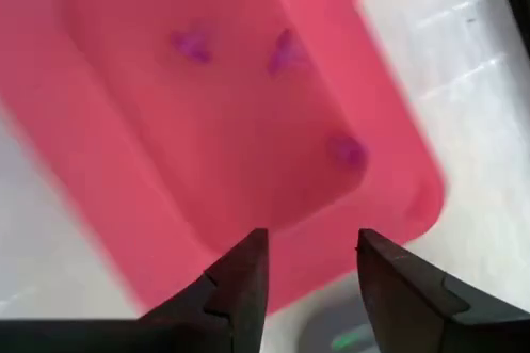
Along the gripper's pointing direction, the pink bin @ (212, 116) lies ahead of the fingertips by 9 cm.
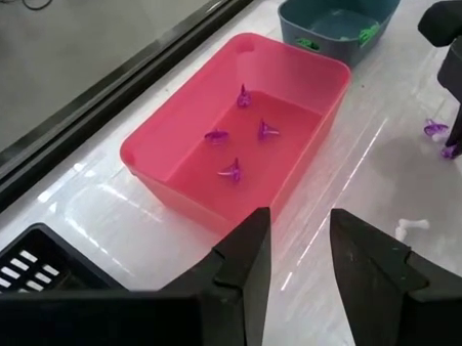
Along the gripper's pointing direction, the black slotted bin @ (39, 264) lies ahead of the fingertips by 10 cm.
